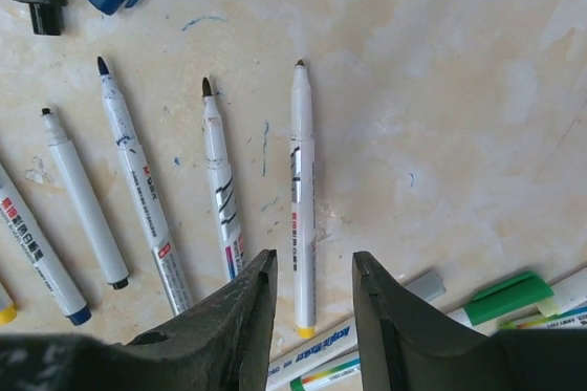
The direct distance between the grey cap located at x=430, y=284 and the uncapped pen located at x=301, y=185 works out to 0.080 m.
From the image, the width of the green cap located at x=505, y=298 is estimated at 0.014 m.
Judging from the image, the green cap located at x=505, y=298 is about 0.040 m long.
